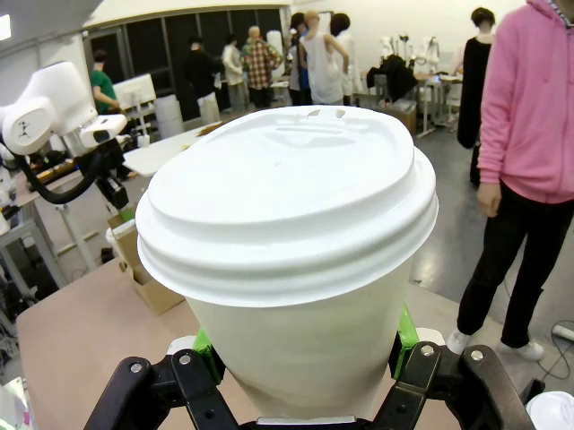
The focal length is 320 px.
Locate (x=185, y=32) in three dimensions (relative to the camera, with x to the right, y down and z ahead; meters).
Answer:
(-2.003, -3.733, 5.442)

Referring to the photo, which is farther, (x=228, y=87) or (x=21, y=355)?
(x=228, y=87)

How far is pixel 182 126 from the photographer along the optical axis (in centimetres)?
458.9

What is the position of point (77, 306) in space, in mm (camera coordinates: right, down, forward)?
(-543, 218, 706)

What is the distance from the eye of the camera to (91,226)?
2.984m

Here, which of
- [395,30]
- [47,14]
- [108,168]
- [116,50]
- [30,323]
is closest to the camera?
[108,168]

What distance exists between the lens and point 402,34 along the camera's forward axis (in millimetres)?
4213

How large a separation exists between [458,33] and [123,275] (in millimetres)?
4902

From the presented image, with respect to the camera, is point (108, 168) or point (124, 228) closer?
point (108, 168)

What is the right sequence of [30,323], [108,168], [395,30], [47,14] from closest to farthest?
[108,168]
[30,323]
[47,14]
[395,30]

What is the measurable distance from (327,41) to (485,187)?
8.231ft

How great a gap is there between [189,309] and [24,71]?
19.719 feet

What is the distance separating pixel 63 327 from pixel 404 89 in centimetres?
431.8

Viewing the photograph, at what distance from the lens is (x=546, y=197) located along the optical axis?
2.562 feet

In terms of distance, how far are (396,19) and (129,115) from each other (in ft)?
14.377

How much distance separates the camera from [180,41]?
5461 millimetres

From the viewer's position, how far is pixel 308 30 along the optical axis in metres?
2.842

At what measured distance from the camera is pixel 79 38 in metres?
4.321

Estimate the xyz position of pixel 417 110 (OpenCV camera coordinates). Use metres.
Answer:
(1.883, -1.625, 4.290)

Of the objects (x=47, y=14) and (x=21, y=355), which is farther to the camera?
(x=47, y=14)

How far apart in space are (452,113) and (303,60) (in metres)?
2.761

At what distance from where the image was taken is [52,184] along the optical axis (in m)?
1.636

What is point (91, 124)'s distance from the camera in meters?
0.491
